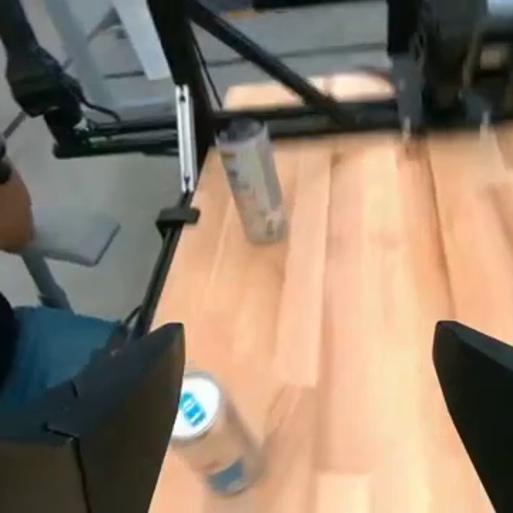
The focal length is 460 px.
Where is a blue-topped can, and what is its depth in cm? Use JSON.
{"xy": [213, 442], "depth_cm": 31.7}
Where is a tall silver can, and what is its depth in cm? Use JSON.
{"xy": [244, 144], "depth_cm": 47.8}
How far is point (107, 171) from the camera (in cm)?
207.2
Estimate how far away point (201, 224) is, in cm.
63.3
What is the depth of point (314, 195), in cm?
62.9
